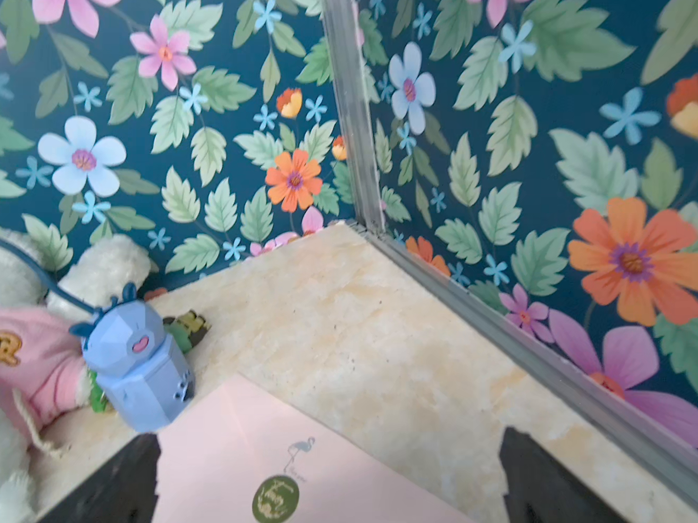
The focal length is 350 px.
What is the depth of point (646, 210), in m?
0.243
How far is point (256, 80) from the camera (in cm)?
48.0
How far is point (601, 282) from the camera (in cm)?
28.5
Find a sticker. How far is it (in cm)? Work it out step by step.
Position in the image: (275, 501)
Opposite edges: (258, 489), (293, 512)
Size in pixels = √((293 − 258)² + (512 − 489)²) = 42 px
Real size ≈ 2.8 cm
Depth = focal length × real size ÷ size in pixels = 350 × 2.8 ÷ 42 = 23.3 cm
